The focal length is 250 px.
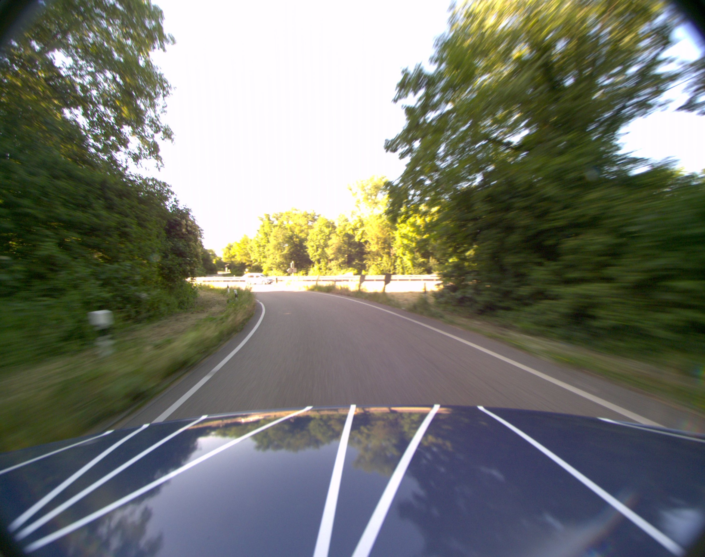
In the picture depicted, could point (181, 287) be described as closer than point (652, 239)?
No

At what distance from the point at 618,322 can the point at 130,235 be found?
562 inches

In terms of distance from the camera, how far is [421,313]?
28.5 ft

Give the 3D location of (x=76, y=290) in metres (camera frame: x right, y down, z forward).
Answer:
(-7.90, 0.25, 7.05)

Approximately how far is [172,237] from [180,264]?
7.67ft

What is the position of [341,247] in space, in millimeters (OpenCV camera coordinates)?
(-3596, -9738, 72116)

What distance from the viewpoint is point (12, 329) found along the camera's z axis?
540 cm

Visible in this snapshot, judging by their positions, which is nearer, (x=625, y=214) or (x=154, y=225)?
(x=625, y=214)

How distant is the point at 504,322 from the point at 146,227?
47.3 feet

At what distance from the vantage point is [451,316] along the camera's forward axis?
10.7 m

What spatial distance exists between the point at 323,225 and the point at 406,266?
3383cm

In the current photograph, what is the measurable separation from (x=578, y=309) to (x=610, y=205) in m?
2.58

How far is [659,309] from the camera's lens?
425 centimetres

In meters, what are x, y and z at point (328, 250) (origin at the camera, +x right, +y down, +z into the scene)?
(-7.49, -9.00, 71.78)

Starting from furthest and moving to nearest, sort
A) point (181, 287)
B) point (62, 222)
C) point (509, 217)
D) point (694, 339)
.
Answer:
point (181, 287)
point (62, 222)
point (509, 217)
point (694, 339)

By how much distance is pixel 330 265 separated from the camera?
6893 cm

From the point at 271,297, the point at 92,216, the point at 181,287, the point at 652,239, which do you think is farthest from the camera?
the point at 271,297

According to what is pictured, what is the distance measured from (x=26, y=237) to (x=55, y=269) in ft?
4.45

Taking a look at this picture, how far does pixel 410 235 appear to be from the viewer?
183ft

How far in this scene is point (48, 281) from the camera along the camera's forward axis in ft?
22.4

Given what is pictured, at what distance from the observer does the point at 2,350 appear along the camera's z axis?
4.85m

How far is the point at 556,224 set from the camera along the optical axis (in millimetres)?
5760

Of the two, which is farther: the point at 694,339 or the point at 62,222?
the point at 62,222
